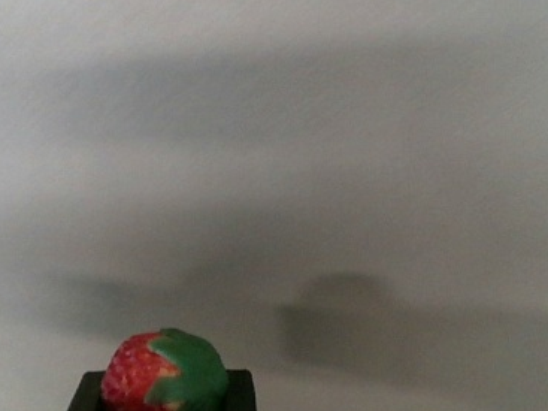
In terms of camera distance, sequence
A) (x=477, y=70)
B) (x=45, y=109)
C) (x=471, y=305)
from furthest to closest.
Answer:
1. (x=45, y=109)
2. (x=471, y=305)
3. (x=477, y=70)

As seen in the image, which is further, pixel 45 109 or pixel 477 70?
pixel 45 109

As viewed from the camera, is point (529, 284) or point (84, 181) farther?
point (84, 181)

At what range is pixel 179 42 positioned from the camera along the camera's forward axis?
0.186 metres

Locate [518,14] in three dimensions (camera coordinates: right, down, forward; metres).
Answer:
(0.061, -0.048, 0.151)

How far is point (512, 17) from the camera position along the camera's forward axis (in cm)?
15.2

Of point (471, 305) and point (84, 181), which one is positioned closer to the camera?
point (471, 305)

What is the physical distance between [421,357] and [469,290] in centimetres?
2.8

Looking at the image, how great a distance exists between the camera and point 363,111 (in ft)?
0.566

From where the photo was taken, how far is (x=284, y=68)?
0.177 m

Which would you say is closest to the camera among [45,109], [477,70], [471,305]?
[477,70]

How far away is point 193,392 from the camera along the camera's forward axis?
136 mm

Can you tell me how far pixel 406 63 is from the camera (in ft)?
0.538

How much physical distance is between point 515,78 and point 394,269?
0.065 metres

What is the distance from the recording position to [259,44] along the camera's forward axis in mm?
177

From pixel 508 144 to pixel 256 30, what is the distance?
0.078m

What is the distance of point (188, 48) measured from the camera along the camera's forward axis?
0.185 m

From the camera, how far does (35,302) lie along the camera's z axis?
0.820ft

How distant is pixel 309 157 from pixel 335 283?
0.140 ft

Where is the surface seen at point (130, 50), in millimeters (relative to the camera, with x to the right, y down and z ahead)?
(-49, -53, 193)

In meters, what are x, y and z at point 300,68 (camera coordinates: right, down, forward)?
(0.008, -0.041, 0.175)

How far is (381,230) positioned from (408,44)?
0.056 meters

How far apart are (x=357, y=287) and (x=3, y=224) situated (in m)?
0.155
